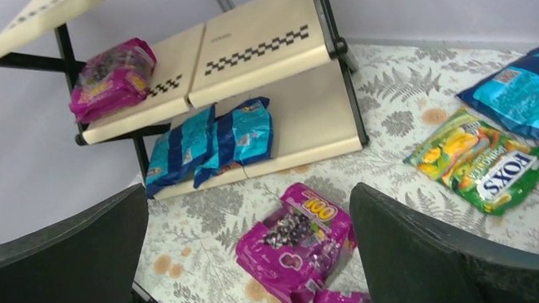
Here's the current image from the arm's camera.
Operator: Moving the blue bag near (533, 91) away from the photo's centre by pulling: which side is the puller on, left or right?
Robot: Right
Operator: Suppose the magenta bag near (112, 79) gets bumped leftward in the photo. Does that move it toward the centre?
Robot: No
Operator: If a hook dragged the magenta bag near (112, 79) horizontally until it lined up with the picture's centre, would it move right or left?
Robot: Right
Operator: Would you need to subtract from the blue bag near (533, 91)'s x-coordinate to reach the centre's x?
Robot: Yes
